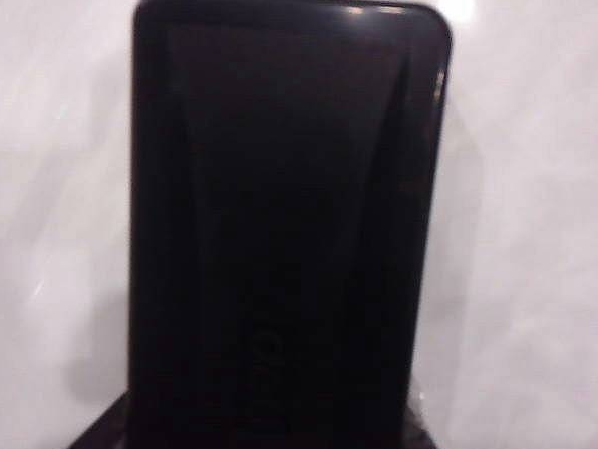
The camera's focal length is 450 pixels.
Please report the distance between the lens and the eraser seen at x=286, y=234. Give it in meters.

0.087 meters

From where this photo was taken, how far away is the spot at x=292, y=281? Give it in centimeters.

8.9 centimeters

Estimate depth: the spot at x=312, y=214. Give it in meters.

0.086 meters

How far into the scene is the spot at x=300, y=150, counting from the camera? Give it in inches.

3.3 inches

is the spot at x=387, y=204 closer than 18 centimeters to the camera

Yes

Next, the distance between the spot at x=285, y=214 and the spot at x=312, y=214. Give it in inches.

0.2 inches

